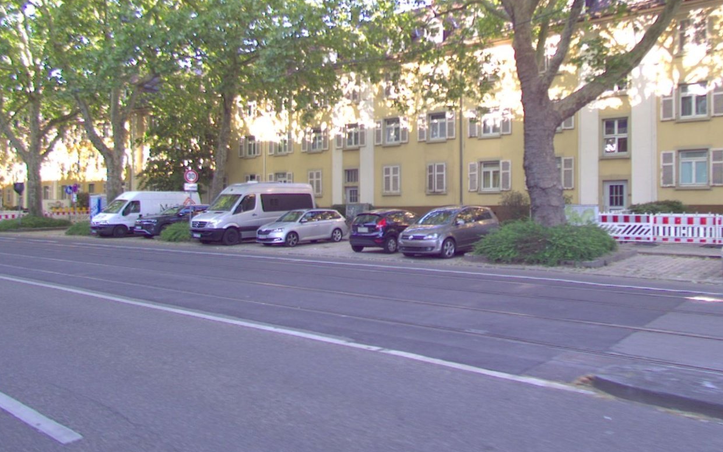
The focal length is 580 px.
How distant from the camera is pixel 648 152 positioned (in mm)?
25442

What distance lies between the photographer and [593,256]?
14.9 metres

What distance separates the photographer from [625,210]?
24103 millimetres

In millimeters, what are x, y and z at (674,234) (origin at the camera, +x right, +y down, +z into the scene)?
(12049, 325, 21619)

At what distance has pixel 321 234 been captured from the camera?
24.4 m

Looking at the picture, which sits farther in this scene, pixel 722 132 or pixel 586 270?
pixel 722 132

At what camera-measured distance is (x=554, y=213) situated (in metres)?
16.5

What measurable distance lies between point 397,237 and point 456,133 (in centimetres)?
1600

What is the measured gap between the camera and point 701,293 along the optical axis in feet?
29.9

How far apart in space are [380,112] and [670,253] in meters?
22.1

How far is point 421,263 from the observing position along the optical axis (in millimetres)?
15694

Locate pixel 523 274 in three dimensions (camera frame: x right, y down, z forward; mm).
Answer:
(3559, 1028, 12586)

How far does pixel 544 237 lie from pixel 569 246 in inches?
30.5

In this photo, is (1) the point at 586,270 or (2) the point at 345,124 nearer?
(1) the point at 586,270

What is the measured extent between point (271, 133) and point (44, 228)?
16167 mm

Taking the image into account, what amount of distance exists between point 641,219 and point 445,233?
25.6 ft

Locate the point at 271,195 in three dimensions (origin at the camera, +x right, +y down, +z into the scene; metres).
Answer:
(-3.89, -1.33, 25.73)

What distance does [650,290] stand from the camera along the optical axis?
9.66 metres

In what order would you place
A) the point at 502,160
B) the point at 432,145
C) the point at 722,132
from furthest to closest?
the point at 432,145 → the point at 502,160 → the point at 722,132

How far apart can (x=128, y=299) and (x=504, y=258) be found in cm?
993

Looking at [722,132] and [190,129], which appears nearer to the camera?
[722,132]

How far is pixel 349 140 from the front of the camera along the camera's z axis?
126ft

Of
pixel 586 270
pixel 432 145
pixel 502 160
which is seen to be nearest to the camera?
pixel 586 270
